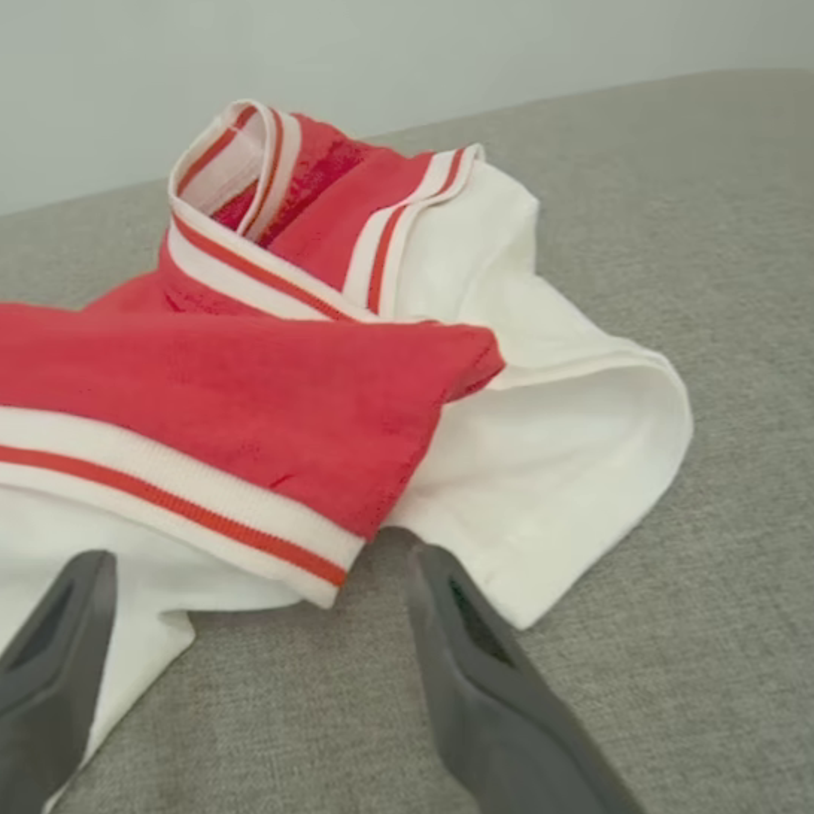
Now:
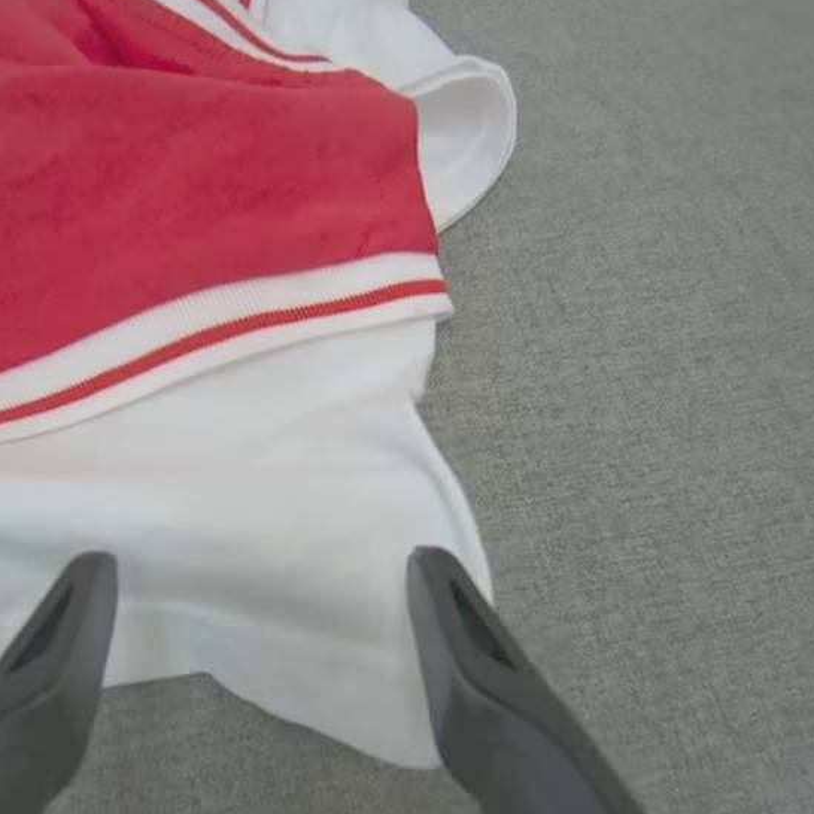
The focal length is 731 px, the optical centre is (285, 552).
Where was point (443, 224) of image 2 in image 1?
[629, 523]
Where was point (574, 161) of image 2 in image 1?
[759, 437]
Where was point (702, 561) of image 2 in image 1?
out of view
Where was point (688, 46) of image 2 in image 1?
out of view
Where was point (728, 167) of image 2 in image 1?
out of view
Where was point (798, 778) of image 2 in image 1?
out of view
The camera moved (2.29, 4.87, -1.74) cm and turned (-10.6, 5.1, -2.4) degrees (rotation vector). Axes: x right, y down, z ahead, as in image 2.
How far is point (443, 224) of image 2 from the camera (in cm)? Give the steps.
In image 1: (629, 523)
Lens distortion: small
Without the rotation = (629, 523) rotated by (10.6, -5.1, 2.4) degrees = (563, 402)
Shift in y = 402 - 224 = 178 px
Pixels from centre = 402 - 552 = -150 px
Depth = (focal length * move down - pixels from centre * move ahead) / shift = (731 * 4.87 - (-150) * (-1.74)) / 178 = (3559.97 - 261) / 178 = 3298.97 / 178 = 18.5 cm
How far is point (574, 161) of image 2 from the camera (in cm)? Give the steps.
In image 1: (759, 437)
Lens distortion: small
Without the rotation = (759, 437) rotated by (10.6, -5.1, 2.4) degrees = (696, 322)
Shift in y = 322 - 161 = 161 px
Pixels from centre = 322 - 552 = -230 px
Depth = (focal length * move down - pixels from centre * move ahead) / shift = (731 * 4.87 - (-230) * (-1.74)) / 161 = (3559.97 - 400.2) / 161 = 3159.77 / 161 = 19.6 cm
